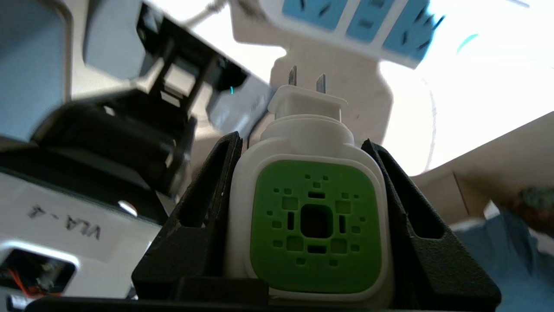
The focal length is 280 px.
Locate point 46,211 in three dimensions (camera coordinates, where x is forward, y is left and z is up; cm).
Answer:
(26.2, 21.7, -5.1)

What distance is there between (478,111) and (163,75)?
0.70 metres

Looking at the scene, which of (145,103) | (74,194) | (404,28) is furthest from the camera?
(145,103)

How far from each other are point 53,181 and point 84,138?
8.8 cm

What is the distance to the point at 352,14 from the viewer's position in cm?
16.3

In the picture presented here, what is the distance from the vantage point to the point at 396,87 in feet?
0.76

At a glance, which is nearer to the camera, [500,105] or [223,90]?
[500,105]

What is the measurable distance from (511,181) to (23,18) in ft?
6.74

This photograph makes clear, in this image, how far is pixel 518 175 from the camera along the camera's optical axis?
1291mm

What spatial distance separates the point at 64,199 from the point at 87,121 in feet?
0.42

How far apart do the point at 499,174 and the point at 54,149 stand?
5.387ft

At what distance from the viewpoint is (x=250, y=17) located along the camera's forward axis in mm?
200

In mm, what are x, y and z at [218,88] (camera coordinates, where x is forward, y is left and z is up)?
(938, 199, 230)

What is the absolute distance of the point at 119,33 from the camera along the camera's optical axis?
2.531ft

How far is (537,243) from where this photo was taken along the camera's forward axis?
3.260 feet

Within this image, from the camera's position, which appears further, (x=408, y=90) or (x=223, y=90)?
(x=223, y=90)

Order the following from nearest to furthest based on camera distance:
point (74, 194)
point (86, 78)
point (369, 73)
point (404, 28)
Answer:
point (404, 28) → point (369, 73) → point (74, 194) → point (86, 78)

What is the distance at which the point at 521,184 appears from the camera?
1.32 metres

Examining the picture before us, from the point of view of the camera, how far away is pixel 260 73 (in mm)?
238

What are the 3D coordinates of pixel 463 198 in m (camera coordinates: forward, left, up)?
(1.256, -0.843, -0.187)

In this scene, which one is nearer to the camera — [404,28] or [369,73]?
[404,28]

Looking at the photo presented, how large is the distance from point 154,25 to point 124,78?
0.675 ft

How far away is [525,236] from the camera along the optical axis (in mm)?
986
